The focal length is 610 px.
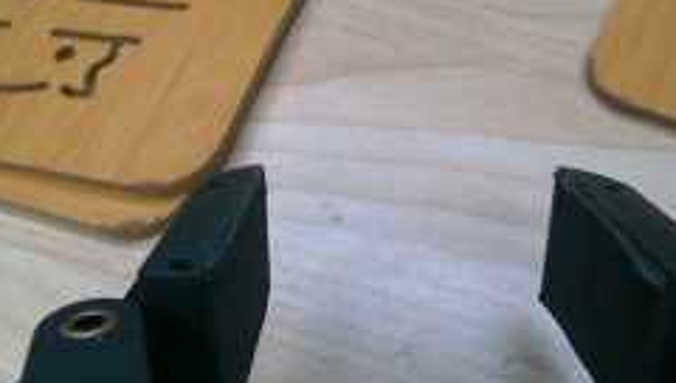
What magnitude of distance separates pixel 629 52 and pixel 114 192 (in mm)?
129

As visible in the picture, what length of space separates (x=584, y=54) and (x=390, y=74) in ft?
0.162

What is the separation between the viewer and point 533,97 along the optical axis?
0.147m

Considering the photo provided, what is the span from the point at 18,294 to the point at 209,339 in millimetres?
84

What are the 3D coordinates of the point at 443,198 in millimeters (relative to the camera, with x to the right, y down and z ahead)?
(23, 2, 135)

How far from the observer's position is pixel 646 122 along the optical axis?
0.139 meters

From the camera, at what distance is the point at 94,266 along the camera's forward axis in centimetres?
13.6

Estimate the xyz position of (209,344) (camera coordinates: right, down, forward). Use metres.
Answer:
(-0.015, 0.018, 0.071)

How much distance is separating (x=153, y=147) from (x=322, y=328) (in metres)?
0.059

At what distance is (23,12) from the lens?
0.586 ft

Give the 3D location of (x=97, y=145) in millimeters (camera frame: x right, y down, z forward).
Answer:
(-57, -11, 147)

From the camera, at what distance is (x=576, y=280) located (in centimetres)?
8.8

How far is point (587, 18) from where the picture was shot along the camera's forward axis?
0.160 m

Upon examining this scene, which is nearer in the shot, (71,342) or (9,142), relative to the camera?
(71,342)

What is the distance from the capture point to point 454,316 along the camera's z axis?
0.119m

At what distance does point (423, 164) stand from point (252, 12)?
2.60 inches

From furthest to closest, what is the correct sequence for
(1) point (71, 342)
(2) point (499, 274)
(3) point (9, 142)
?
1. (3) point (9, 142)
2. (2) point (499, 274)
3. (1) point (71, 342)

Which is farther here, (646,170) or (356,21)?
(356,21)

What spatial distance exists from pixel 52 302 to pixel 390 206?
75 millimetres

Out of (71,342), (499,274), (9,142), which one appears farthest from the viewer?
(9,142)

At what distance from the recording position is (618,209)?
83 mm

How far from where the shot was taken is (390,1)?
6.80 inches

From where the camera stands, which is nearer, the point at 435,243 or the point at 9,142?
the point at 435,243
